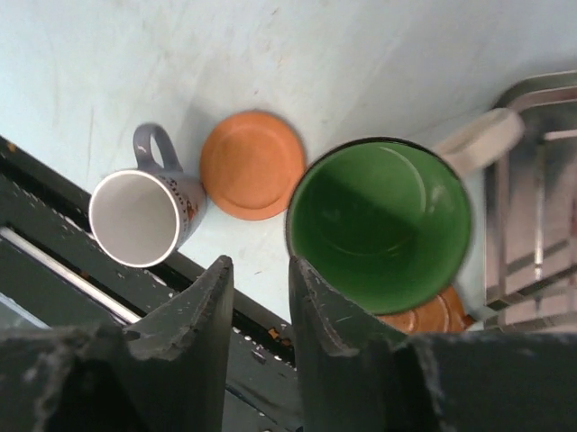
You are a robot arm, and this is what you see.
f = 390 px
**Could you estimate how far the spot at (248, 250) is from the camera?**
about 34.7 cm

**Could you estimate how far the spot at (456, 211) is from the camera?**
about 21.5 cm

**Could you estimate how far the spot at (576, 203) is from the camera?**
about 30.3 cm

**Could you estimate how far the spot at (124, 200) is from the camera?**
about 27.6 cm

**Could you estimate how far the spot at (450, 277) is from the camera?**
about 21.6 cm

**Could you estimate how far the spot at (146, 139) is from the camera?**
about 26.9 cm

